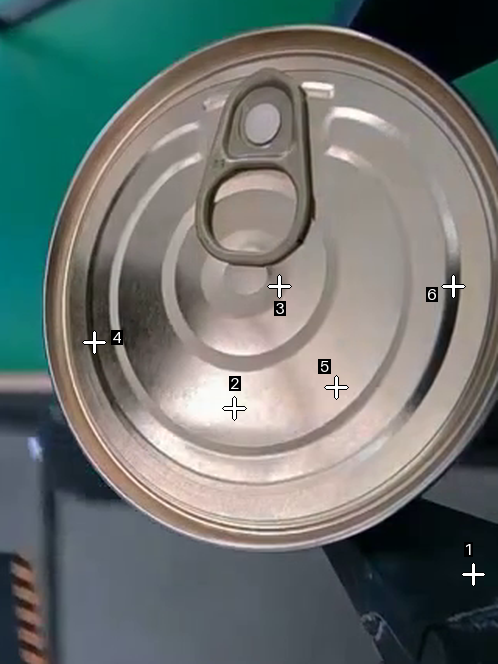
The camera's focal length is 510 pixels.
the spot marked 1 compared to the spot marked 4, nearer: the spot marked 1
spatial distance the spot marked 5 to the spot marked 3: 1.9 centimetres
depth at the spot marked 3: 8.3 centimetres
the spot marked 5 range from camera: 7.9 centimetres
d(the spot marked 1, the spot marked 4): 7.1 centimetres
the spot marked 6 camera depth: 7.4 centimetres
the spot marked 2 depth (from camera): 8.4 centimetres
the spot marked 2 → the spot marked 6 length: 3.9 centimetres
